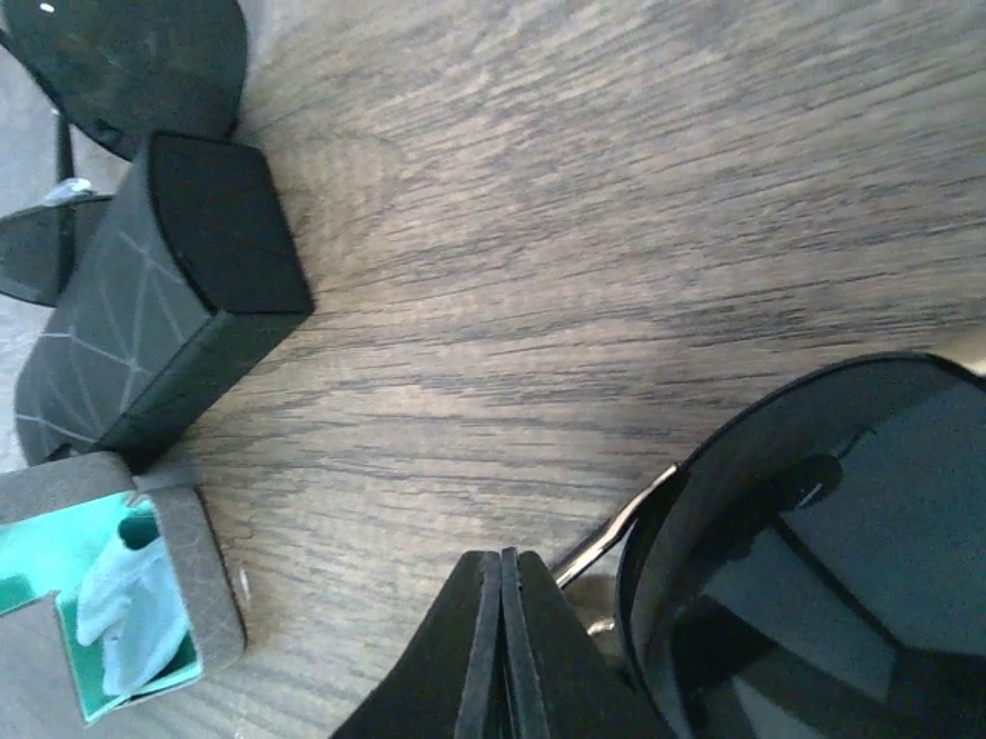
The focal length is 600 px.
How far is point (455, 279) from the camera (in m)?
0.129
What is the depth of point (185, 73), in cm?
16.2
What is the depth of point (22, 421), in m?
0.227
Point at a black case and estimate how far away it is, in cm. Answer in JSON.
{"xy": [187, 288], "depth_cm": 13.9}
